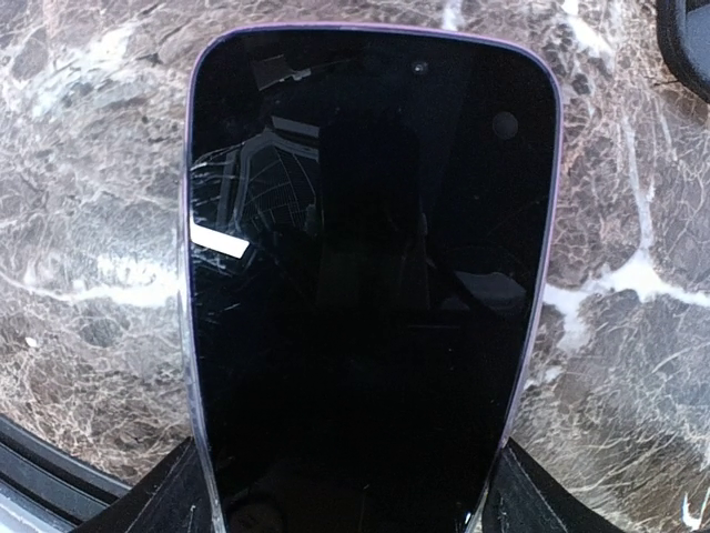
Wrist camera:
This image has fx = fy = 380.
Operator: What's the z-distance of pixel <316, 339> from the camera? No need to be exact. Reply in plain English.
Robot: 8 centimetres or so.
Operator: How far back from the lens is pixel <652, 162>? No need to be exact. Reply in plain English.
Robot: 8 centimetres, roughly.
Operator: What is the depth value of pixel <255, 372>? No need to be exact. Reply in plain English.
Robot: It's about 9 centimetres away.
